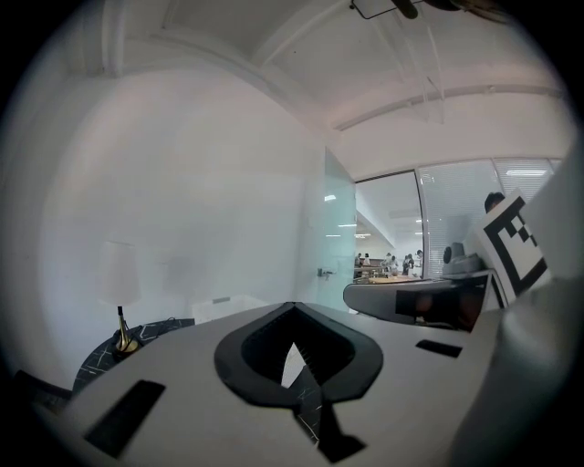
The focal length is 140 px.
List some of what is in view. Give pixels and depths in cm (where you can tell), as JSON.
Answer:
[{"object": "basket", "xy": [222, 307], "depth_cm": 47.5}, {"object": "gold stem", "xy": [123, 337]}]

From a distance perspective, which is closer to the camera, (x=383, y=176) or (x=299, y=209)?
(x=299, y=209)

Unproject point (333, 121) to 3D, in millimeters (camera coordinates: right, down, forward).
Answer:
(725, -1993, 1997)

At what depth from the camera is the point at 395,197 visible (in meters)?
2.127

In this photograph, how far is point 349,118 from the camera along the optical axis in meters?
1.851

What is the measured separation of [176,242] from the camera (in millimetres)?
575

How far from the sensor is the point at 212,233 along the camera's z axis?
0.706 m

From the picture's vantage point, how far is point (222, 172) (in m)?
0.742

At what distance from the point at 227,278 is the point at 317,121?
2.435 metres

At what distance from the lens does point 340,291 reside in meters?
1.525

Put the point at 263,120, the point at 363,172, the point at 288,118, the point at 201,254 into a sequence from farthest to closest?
the point at 363,172
the point at 288,118
the point at 263,120
the point at 201,254

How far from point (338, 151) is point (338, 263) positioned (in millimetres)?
1999

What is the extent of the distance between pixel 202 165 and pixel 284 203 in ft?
2.080

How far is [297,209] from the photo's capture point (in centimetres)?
117.3

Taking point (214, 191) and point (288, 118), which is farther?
point (288, 118)

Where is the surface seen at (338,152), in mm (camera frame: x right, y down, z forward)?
(843, -1477, 2228)

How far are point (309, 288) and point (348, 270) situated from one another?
686mm

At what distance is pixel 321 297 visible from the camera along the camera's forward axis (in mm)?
1248
